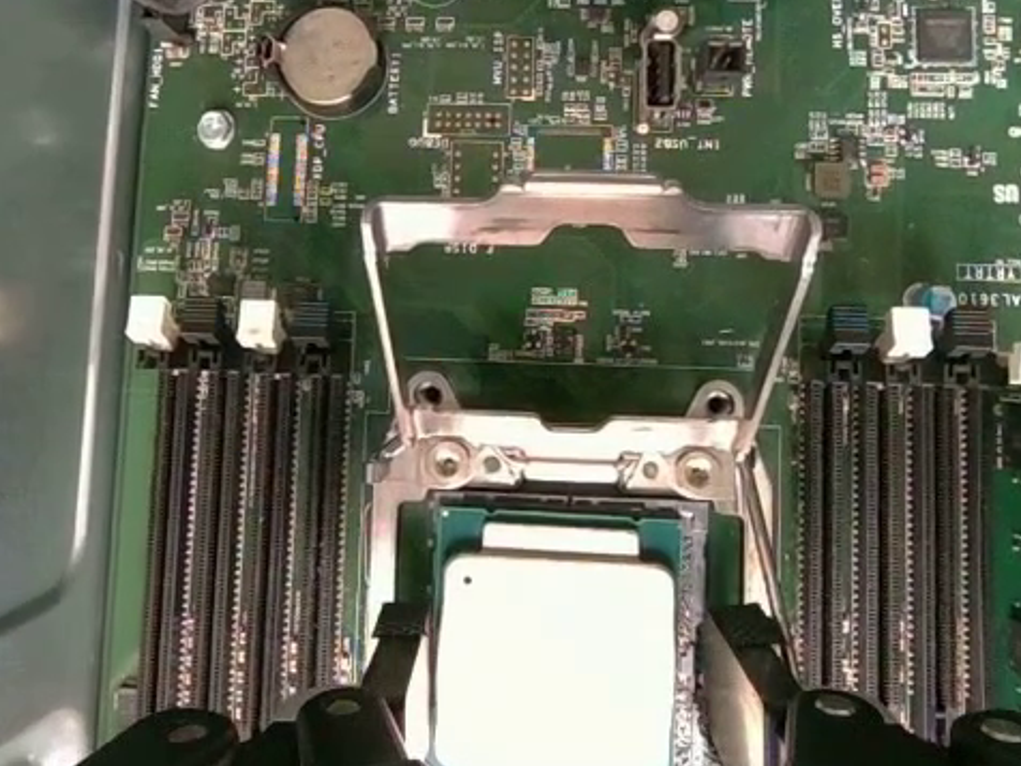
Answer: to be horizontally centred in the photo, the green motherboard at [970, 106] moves left.
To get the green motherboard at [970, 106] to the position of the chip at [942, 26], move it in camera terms 0.5 centimeters left, 1.6 centimeters up and 0.1 centimeters forward.
